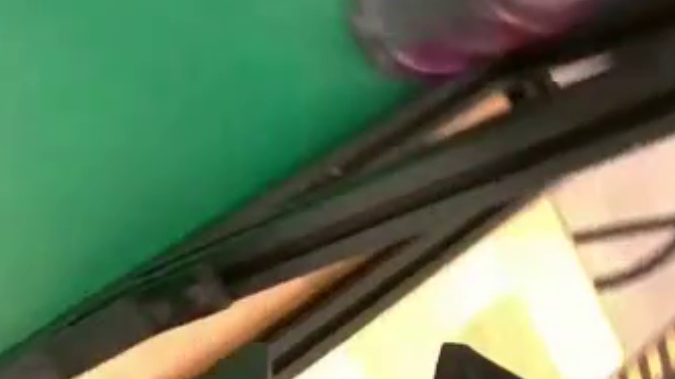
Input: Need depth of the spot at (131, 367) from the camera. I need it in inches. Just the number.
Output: 10.4
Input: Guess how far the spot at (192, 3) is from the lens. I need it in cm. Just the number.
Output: 28.7
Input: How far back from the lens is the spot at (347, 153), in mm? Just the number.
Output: 302
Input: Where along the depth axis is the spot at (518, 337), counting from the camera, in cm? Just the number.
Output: 36.2
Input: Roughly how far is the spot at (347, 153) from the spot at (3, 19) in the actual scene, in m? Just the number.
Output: 0.152
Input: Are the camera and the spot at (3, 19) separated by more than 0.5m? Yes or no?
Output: no
